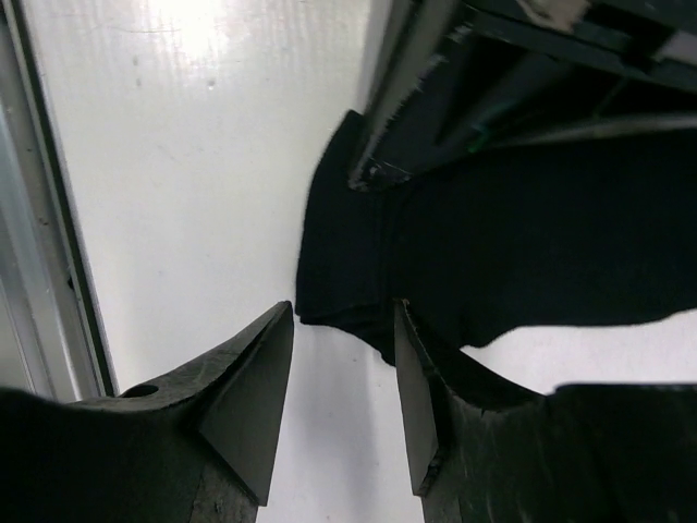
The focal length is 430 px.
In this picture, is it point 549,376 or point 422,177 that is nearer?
point 422,177

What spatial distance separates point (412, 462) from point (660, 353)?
189 mm

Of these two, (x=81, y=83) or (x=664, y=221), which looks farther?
(x=664, y=221)

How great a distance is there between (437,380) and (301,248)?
11.5 centimetres

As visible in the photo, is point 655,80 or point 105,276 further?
point 105,276

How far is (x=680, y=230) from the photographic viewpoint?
19.4 centimetres

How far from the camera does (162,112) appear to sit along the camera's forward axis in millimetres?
167

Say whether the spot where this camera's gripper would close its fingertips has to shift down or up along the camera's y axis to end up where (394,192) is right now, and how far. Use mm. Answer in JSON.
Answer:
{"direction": "up", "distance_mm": 47}

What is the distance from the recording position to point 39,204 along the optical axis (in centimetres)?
17.1

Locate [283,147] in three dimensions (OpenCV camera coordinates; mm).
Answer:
(-30, -46, 175)

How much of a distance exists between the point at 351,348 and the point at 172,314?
8.2 cm

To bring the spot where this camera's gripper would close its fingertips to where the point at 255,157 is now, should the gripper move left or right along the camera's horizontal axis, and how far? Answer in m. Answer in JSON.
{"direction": "left", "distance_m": 0.036}

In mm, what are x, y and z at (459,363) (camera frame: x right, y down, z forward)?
(22, 22, 92)

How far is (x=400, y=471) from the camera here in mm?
227

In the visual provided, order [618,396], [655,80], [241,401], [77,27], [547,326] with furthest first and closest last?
[547,326] > [77,27] > [655,80] > [241,401] > [618,396]

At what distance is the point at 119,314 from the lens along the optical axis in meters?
0.187

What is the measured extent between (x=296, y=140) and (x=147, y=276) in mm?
87

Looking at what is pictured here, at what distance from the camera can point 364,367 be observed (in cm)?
20.7

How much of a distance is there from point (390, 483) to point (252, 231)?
0.153 metres

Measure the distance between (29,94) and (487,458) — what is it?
0.644 ft

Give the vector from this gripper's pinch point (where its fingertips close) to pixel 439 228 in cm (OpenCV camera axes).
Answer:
(4.1, -3.2, 4.0)

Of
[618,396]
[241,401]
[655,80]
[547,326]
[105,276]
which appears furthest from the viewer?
[547,326]

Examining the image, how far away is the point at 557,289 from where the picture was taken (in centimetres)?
20.0

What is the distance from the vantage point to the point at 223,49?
0.534ft

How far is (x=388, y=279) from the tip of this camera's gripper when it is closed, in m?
0.047

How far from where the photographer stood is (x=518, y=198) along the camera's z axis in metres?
0.188

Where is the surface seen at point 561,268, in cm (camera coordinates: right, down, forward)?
(9.4, 0.4, 19.7)
